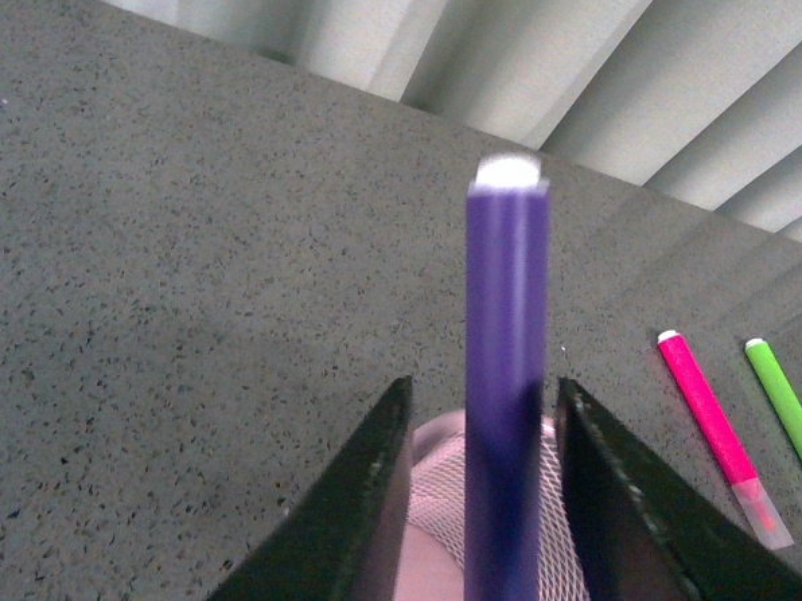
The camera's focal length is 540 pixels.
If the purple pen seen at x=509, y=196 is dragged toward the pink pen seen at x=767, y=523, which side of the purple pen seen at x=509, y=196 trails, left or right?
left

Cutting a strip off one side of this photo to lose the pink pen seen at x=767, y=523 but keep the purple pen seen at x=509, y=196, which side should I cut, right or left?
right

